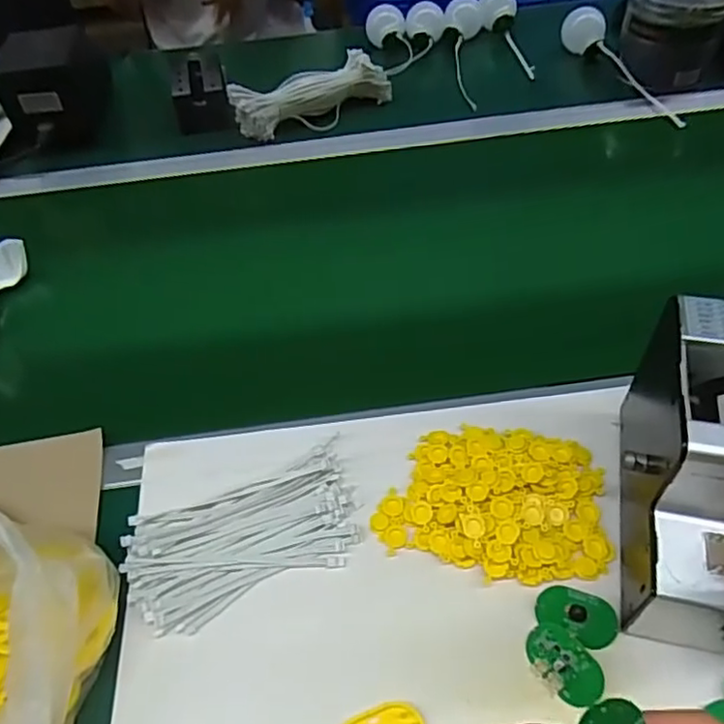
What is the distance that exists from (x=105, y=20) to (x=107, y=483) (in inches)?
58.50

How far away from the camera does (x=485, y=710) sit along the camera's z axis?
40.8cm

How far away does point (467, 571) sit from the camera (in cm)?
44.9

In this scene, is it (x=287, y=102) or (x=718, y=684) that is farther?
(x=287, y=102)

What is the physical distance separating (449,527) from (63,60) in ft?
2.502

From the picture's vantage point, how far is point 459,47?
3.109 ft

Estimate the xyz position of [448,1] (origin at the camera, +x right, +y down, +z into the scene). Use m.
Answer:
(0.134, -0.559, 0.977)

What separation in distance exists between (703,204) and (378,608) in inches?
33.72

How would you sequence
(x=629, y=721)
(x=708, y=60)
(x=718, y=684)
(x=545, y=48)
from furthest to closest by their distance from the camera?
(x=545, y=48) → (x=708, y=60) → (x=718, y=684) → (x=629, y=721)

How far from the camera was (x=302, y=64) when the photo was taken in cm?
131.6

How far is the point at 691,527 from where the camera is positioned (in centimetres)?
38.1

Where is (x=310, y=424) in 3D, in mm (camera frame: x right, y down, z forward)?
(-43, 52, 527)

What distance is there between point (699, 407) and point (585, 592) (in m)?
0.149

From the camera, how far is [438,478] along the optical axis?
48.9 centimetres

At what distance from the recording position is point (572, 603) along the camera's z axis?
424 millimetres

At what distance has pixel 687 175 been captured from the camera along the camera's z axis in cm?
95.7

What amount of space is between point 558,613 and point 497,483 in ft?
0.320

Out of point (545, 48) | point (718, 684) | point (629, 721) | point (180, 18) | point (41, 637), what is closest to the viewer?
point (629, 721)

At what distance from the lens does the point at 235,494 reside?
50.0 centimetres

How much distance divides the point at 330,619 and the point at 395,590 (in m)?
0.050

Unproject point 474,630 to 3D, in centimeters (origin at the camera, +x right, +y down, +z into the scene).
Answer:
(7.7, 18.4, 43.1)

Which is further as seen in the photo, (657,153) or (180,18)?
(180,18)

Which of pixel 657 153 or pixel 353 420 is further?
pixel 657 153
